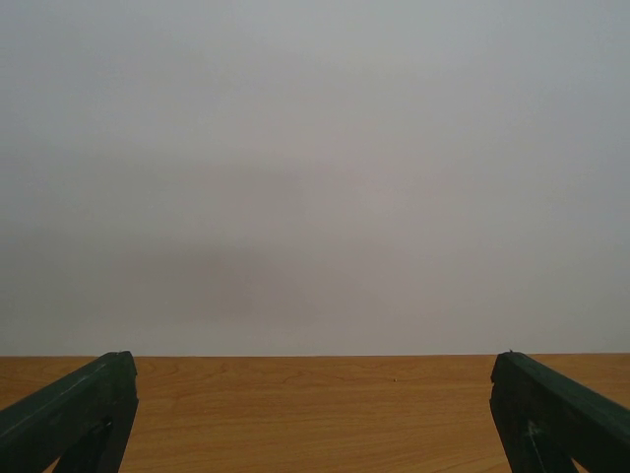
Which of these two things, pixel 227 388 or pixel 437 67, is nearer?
pixel 437 67

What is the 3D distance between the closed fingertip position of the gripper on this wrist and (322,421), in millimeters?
420

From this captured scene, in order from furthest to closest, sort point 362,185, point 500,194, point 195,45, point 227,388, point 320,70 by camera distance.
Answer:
point 227,388, point 500,194, point 362,185, point 320,70, point 195,45

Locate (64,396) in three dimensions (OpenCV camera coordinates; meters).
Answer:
(-0.045, 0.029, 0.069)

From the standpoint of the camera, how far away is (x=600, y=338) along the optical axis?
2.001 feet

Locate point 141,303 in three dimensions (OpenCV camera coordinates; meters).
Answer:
(-0.202, 0.076, 0.454)

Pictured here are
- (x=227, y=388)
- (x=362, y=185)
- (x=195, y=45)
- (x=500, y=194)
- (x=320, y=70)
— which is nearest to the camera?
(x=195, y=45)

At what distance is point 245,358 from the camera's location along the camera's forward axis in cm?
52.6

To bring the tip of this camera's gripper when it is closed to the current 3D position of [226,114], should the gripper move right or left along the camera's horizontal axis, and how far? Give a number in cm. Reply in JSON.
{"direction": "left", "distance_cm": 7.6}

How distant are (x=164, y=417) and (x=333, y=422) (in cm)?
20.0

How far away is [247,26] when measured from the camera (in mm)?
306

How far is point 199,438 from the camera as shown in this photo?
430 mm

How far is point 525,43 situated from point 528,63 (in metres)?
0.018

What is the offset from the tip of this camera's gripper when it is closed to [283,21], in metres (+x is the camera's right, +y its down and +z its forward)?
(-0.023, -0.209, 0.212)

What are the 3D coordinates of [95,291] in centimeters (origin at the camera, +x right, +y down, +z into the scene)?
(-24.6, 6.0, 43.6)

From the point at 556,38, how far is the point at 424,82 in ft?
0.401

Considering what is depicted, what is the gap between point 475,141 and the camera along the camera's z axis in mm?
387

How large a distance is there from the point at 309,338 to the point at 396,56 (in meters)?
0.359

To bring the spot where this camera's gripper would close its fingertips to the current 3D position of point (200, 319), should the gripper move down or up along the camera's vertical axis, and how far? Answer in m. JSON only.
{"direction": "down", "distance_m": 0.067}

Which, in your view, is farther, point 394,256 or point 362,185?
point 394,256

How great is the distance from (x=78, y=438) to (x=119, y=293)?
1.346 feet

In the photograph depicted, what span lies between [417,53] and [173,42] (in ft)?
0.673

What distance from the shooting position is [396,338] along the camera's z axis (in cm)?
54.6

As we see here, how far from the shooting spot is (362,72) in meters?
0.336

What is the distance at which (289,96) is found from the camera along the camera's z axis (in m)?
0.340

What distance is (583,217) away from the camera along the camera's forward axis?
0.462 meters
